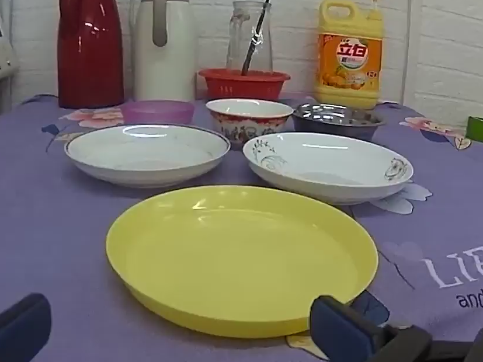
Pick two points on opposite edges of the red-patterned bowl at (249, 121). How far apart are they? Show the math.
True size ~ 8.9 cm
Edges: (212, 118), (285, 124)
Size in pixels = sqrt((285 - 212)**2 + (124 - 118)**2) = 73 px
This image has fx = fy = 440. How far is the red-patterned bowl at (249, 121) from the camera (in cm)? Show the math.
Depth = focal length * true size / size in pixels = 440 * 8.9 / 73 = 53.6 cm
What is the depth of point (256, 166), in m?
0.40
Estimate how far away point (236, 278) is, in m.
0.27
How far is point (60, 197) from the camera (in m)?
0.39
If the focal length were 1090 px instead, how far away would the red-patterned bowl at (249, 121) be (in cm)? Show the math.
Depth = focal length * true size / size in pixels = 1090 * 8.9 / 73 = 132.9 cm
